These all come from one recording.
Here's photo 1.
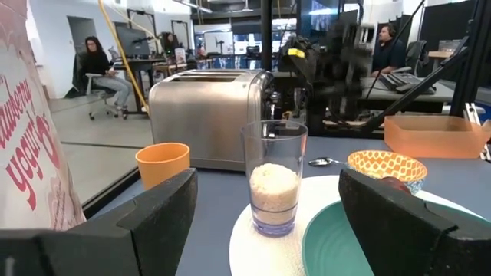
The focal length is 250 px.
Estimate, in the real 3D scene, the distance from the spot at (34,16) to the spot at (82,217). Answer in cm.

534.4 centimetres

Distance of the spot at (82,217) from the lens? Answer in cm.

27.0 centimetres

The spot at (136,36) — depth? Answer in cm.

405.6 centimetres

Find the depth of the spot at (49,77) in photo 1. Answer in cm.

422.3 centimetres

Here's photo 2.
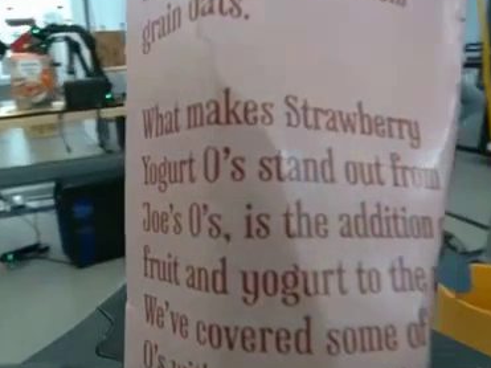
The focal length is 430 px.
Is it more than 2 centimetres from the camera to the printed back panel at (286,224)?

Yes

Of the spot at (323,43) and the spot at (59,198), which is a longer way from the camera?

The spot at (59,198)

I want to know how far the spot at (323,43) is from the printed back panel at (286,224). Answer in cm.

1.8 centimetres

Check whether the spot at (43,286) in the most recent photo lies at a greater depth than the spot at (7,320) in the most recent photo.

Yes

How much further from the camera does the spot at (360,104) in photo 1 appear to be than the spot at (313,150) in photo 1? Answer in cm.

37.7 centimetres

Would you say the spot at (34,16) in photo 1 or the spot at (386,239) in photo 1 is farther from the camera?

The spot at (34,16) in photo 1

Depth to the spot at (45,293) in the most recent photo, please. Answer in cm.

201.9 centimetres

